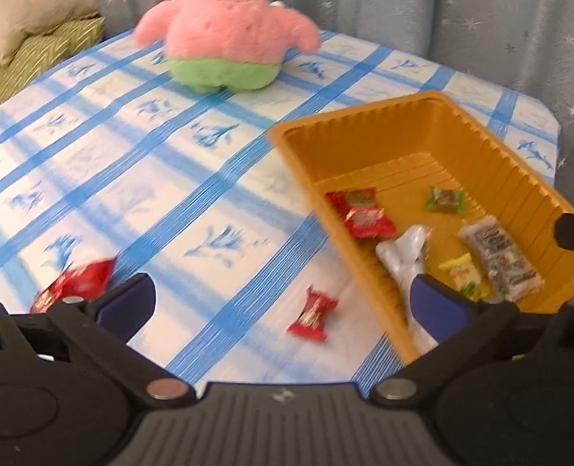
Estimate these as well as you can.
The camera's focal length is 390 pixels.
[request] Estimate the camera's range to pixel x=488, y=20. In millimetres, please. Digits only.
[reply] 550
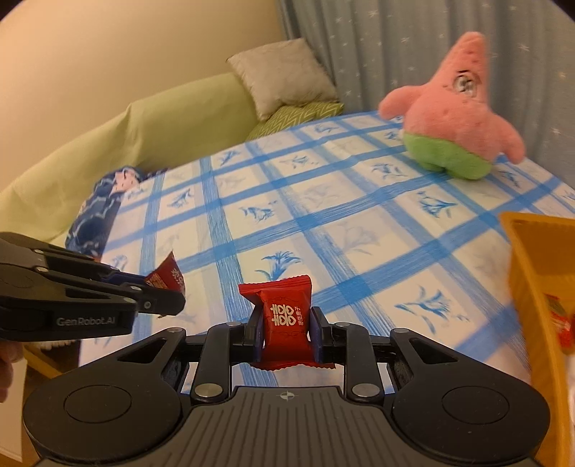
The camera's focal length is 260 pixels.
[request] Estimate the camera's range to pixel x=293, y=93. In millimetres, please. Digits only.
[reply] 1077
